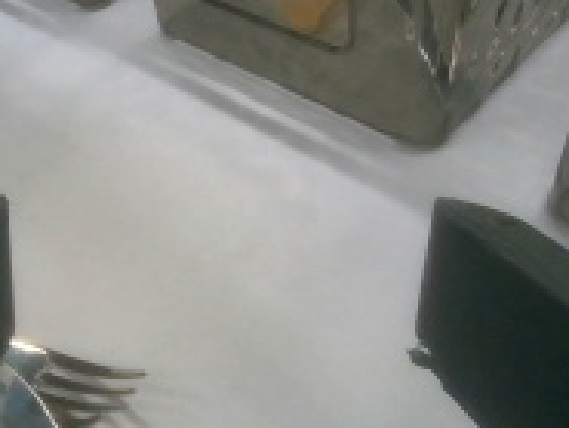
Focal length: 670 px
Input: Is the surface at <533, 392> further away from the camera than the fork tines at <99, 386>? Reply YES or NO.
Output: NO
